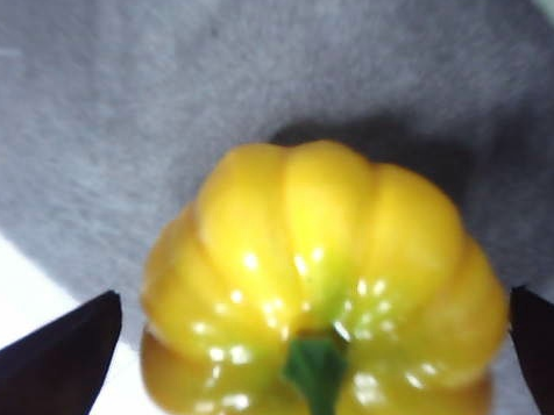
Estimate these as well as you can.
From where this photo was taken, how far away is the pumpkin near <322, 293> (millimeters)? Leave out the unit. 96
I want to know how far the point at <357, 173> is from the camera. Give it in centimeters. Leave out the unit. 10.0
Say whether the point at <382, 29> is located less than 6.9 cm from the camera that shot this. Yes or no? No
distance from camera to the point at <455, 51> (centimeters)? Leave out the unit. 12.7
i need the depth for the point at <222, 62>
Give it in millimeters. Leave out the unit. 135
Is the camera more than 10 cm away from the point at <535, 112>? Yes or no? Yes
